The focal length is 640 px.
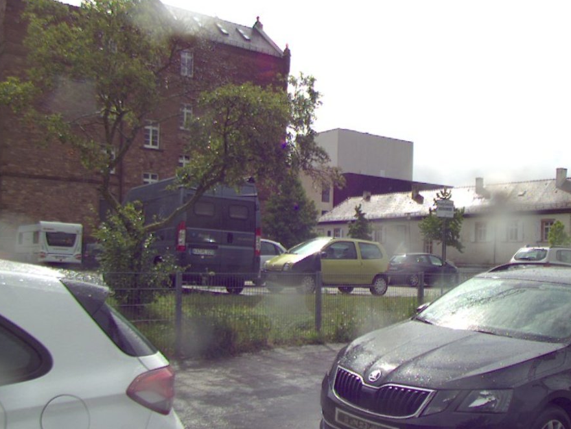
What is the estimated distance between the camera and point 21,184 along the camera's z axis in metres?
43.3

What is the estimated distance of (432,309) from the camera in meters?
5.52

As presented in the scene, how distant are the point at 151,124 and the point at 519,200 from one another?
54541 millimetres

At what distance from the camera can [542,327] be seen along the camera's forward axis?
596cm

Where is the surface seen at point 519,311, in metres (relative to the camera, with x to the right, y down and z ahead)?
(2.23, 0.89, 6.00)

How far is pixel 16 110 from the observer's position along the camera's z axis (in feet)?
30.0

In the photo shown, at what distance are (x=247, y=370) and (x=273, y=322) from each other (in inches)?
126

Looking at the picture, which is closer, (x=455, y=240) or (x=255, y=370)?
(x=255, y=370)

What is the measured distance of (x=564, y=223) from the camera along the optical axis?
1943 inches

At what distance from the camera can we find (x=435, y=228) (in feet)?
193

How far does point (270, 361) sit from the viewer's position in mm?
8283

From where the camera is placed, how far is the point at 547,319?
5884 mm

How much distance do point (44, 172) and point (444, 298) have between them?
42.6 m

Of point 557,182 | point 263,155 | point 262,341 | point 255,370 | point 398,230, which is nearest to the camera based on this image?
point 255,370

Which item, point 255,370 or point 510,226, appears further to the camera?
point 510,226

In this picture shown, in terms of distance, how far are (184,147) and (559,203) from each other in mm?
53098

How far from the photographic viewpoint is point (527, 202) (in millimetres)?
58681

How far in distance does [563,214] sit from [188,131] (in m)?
52.6

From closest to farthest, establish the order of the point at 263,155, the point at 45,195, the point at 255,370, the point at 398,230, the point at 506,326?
the point at 506,326 → the point at 255,370 → the point at 263,155 → the point at 45,195 → the point at 398,230

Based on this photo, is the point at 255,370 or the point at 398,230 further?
the point at 398,230

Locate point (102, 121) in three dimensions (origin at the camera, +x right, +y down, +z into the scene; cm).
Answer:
(-292, -140, 1054)

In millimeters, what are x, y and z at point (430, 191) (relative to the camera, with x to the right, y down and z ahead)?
(16193, -2411, 71672)

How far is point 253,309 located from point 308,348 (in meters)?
2.12
